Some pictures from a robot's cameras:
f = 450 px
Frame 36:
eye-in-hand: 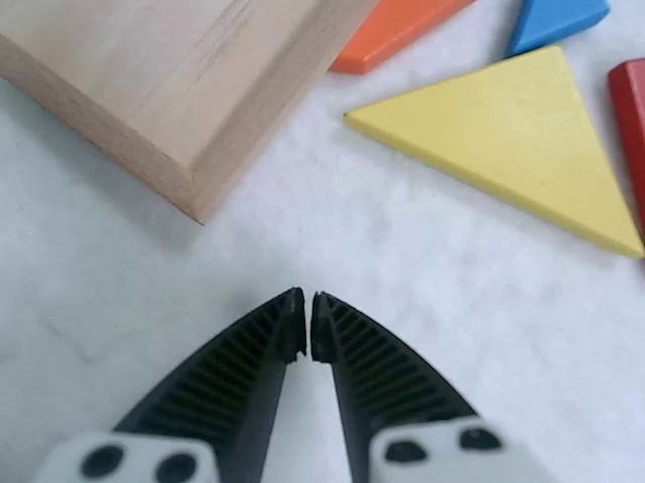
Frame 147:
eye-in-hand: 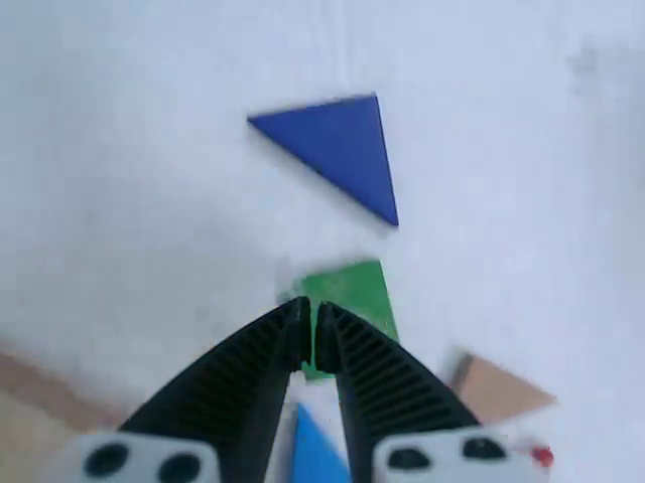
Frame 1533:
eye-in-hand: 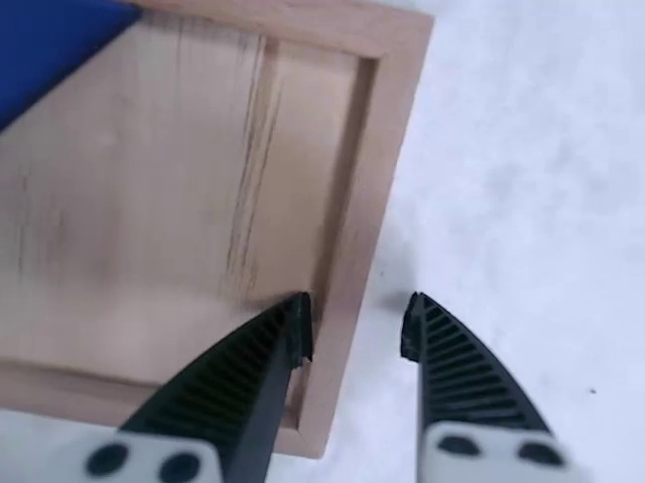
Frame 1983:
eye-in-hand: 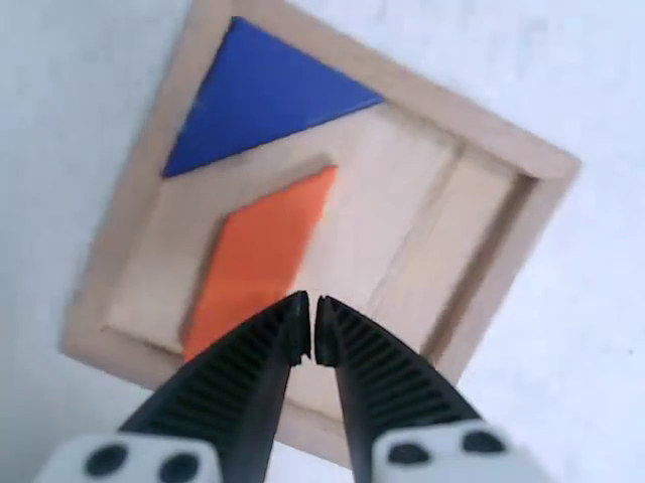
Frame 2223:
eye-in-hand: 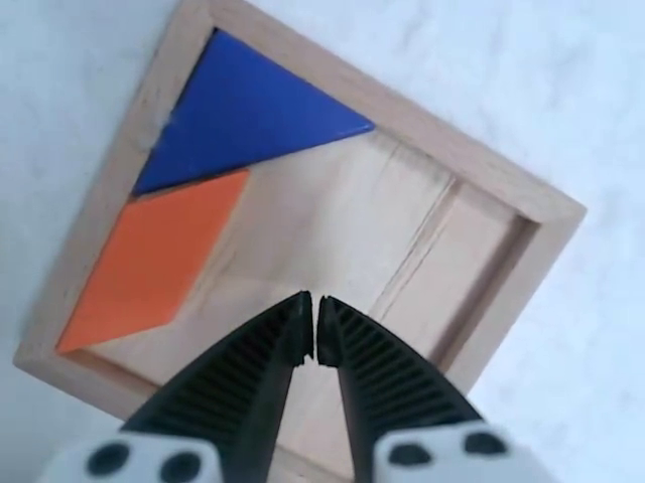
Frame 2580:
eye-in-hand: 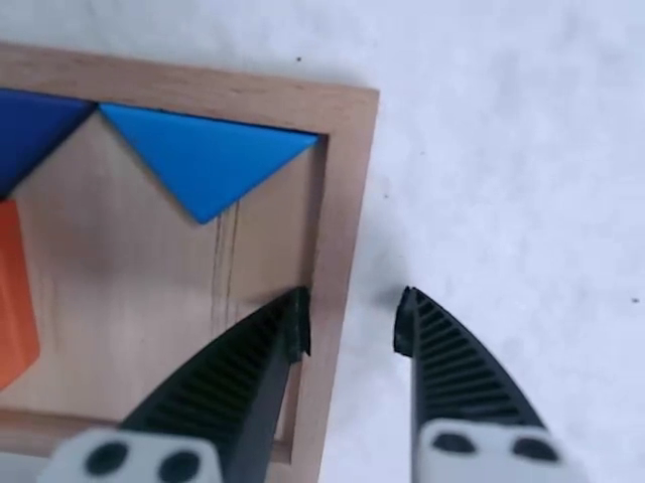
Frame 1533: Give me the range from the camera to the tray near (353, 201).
Roughly 11.4cm.
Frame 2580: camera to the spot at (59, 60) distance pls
Approximately 9.6cm.
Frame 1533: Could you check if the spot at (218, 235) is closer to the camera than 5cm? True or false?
False
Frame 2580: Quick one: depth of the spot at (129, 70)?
About 9.7cm.
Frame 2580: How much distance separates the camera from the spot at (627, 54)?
The depth is 9.8cm.
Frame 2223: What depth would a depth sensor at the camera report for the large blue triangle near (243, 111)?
Depth: 12.7cm.
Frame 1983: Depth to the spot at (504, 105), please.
Close to 13.7cm.
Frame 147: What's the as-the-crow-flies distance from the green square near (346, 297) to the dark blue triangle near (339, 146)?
Looks like 6.3cm.
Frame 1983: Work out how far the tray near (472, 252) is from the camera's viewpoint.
The camera is 15.0cm from the tray near (472, 252).
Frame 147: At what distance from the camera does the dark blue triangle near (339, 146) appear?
Somewhere near 19.1cm.
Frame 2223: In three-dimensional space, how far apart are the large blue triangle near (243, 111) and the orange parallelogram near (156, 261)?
Looks like 5.1cm.
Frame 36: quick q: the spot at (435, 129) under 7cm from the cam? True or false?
False
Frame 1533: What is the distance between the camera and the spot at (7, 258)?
The camera is 12.2cm from the spot at (7, 258).
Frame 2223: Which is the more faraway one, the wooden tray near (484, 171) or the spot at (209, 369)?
The wooden tray near (484, 171) is deeper.
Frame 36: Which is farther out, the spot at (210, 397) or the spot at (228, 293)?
It's the spot at (228, 293).
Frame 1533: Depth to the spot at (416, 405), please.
The depth is 14.1cm.
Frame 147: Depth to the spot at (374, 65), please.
19.5cm.
